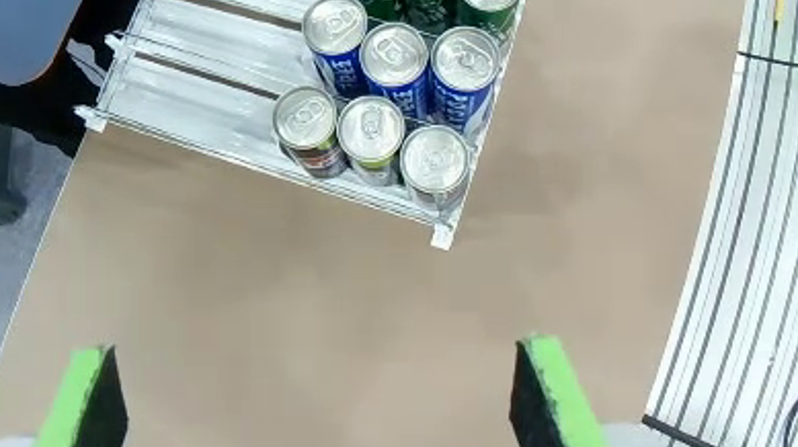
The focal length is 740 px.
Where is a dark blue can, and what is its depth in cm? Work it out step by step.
Pixel: (394, 58)
Endpoints: (393, 23), (396, 105)
Size in the image = √((396 − 393)² + (105 − 23)²) = 82 px
True size ≈ 6.3 cm
Depth = focal length × true size ÷ size in the image = 740 × 6.3 ÷ 82 = 56.9 cm
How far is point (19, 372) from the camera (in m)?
0.674
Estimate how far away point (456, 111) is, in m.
0.586
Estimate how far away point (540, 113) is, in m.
0.663
